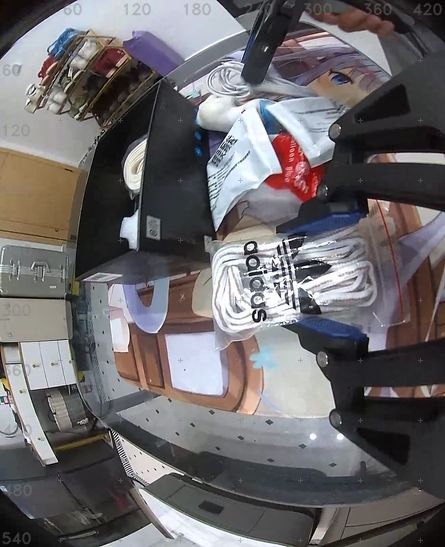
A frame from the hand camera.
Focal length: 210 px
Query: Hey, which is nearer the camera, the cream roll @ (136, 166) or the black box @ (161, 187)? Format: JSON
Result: {"answer": "black box"}
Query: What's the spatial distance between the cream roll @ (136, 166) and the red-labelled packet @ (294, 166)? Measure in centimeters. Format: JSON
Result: {"answer_cm": 17.8}
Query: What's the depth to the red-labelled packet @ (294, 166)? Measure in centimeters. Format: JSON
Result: {"answer_cm": 10.8}
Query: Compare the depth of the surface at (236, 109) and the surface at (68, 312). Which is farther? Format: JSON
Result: {"answer": "surface at (68, 312)"}
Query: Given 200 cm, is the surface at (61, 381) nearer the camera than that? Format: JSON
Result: {"answer": true}
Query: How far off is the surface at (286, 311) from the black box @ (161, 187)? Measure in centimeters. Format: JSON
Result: {"answer_cm": 10.2}
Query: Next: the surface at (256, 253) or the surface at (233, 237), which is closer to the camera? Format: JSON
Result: {"answer": "surface at (256, 253)"}
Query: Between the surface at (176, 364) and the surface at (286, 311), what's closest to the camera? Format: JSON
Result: {"answer": "surface at (286, 311)"}
